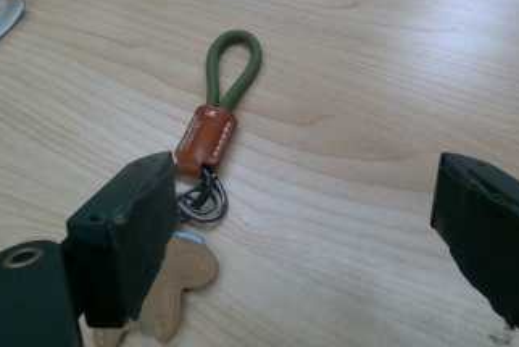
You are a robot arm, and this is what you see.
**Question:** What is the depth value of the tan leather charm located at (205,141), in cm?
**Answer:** roughly 17.6 centimetres

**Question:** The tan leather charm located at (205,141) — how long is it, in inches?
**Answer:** roughly 1.5 inches

